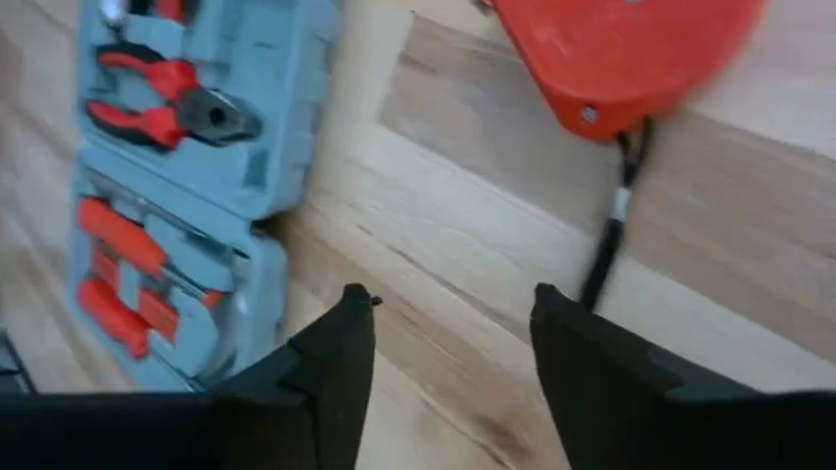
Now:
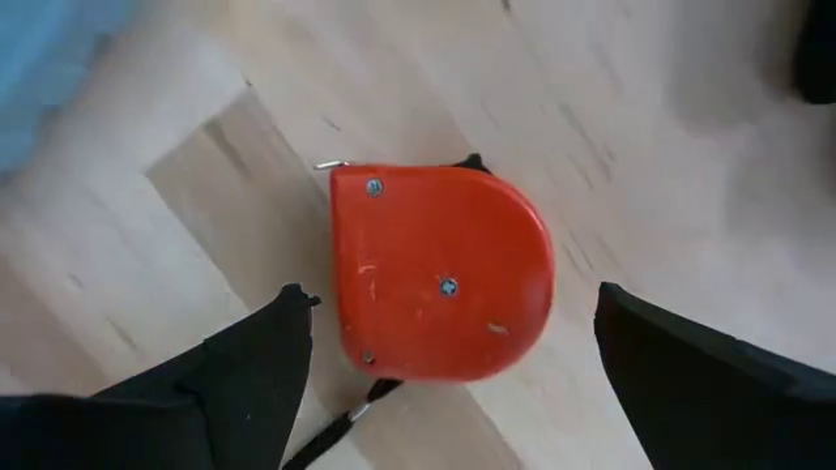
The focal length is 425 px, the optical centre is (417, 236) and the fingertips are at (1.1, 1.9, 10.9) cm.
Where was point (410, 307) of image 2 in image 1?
[602, 36]
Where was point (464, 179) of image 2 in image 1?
out of view
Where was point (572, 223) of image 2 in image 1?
out of view
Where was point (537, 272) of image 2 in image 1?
out of view
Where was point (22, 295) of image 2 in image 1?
[337, 259]
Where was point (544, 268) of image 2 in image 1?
out of view
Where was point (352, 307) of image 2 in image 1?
[547, 73]
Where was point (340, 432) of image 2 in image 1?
[612, 246]
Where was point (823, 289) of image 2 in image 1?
out of view
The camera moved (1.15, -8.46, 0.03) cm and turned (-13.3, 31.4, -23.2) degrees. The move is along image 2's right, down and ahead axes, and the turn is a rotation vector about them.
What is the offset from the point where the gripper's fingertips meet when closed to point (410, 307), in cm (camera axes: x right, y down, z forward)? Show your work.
Match in image 1: (602, 36)
Lens distortion: small
Corrected for the turn = (602, 36) rotated by (13.3, -31.4, 23.2) degrees = (452, -17)
Shift in y = -17 - 307 = -324 px
Pixels from centre = -17 - 236 = -253 px
Depth = (focal length * move down - pixels from centre * move ahead) / shift = (425 * (-8.46) - (-253) * 0.03) / (-324) = (-3595.5 - (-7.59)) / (-324) = -3587.91 / (-324) = 11.1 cm
Right of the camera = (x - centre x) * depth / focal length = (410 - 417) * 11.1 / 425 = -0.2 cm
Down from the camera = (y - centre y) * depth / focal length = (307 - 236) * 11.1 / 425 = 1.9 cm
Offset = (right, down, depth) - fingertips = (-0.2, 1.9, 11.1) - (1.1, 1.9, 10.9) = (-1.3, 0.0, 0.2) cm
Would the fingertips close on that exact spot? yes
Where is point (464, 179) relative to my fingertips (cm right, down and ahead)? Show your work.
Match in image 1: out of view, so can't triangulate
Depth: about 10.4 cm
Right of the camera = (x - centre x) * depth / focal length = (464 - 417) * 10.4 / 425 = 1.2 cm
Down from the camera = (y - centre y) * depth / focal length = (179 - 236) * 10.4 / 425 = -1.4 cm
Offset = (right, down, depth) - fingertips = (1.2, -1.4, 10.4) - (1.1, 1.9, 10.9) = (0.1, -3.3, -0.5) cm
Would the fingertips close on that exact spot? no
